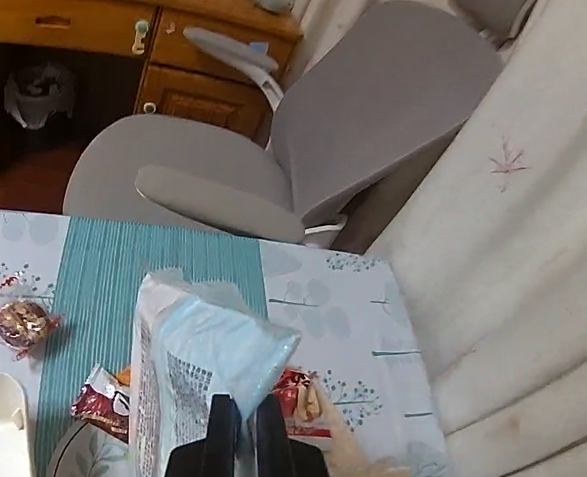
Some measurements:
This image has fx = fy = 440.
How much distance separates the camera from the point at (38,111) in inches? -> 49.0 inches
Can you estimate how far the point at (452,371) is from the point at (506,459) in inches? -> 5.5 inches
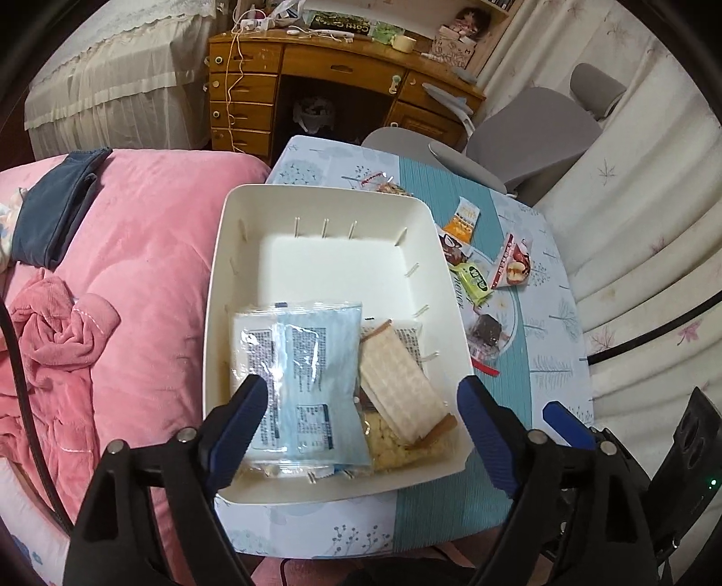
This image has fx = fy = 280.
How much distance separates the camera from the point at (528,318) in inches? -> 16.8 inches
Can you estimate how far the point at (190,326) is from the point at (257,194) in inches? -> 10.6 inches
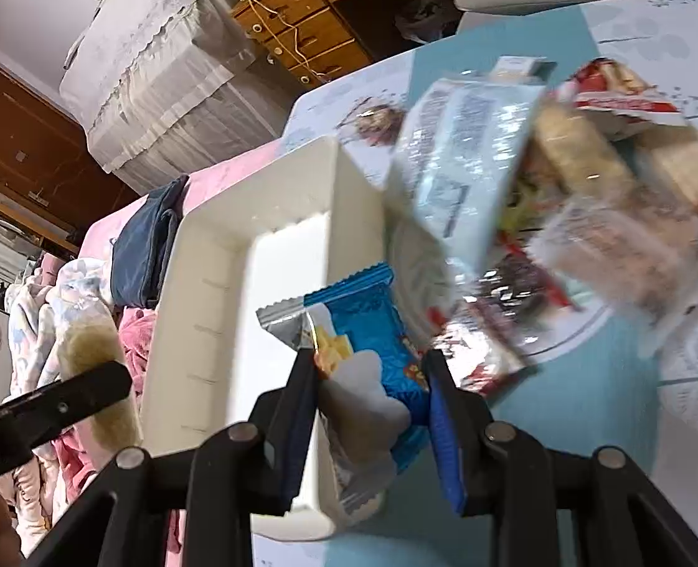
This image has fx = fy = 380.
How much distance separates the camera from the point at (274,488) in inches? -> 2.7 inches
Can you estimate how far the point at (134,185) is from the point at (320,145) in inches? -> 93.6 inches
